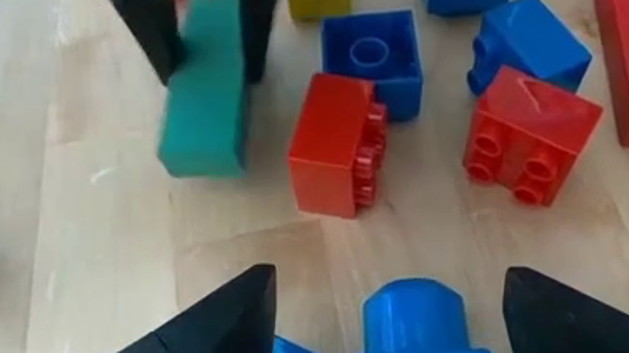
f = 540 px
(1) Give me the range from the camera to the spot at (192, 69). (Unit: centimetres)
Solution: Its depth is about 17.9 centimetres.
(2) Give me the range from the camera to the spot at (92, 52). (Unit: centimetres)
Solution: Its depth is about 22.6 centimetres.
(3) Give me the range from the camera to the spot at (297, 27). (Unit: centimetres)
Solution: Its depth is about 22.1 centimetres.
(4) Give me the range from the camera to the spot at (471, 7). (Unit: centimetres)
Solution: Its depth is about 20.9 centimetres.
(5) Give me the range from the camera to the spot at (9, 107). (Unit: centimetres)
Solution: Its depth is about 21.6 centimetres.
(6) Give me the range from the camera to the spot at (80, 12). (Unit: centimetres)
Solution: Its depth is about 23.9 centimetres.
